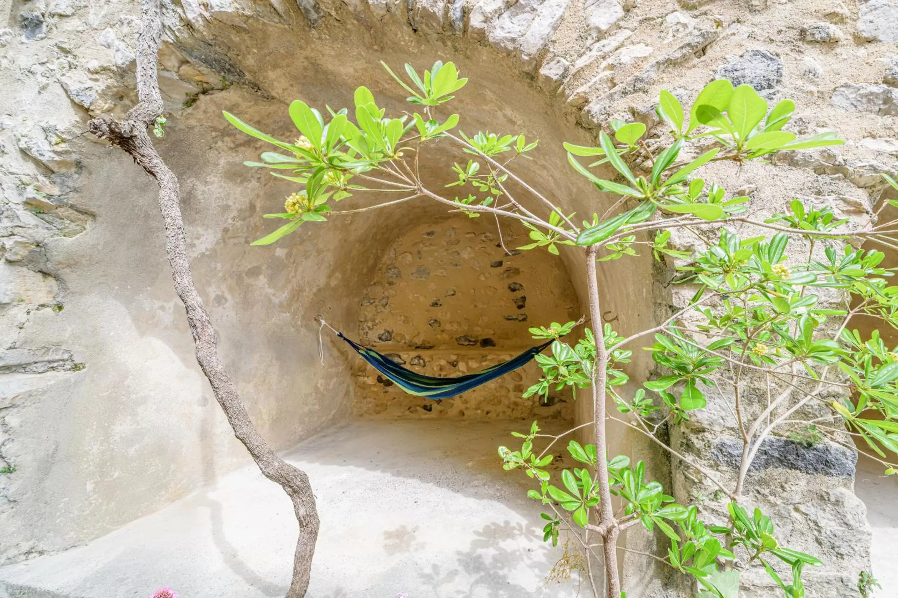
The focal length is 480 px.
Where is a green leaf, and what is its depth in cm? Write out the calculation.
Location: (602, 181)
Endpoints: (567, 160), (641, 197)
Span in the image = sqrt((641 - 567)^2 + (197 - 160)^2) = 83 px
Physical span: about 8.8 cm
Distance from the camera = focal length * physical span / span in the image = 480 * 8.8 / 83 = 50.9 cm
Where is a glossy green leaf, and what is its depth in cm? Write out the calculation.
Location: (257, 132)
Endpoints: (222, 113), (295, 151)
Span in the image = sqrt((295 - 222)^2 + (151 - 113)^2) = 82 px
Physical span: about 9.2 cm
Distance from the camera = focal length * physical span / span in the image = 480 * 9.2 / 82 = 53.9 cm
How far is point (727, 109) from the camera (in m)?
0.49
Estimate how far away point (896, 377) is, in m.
0.65
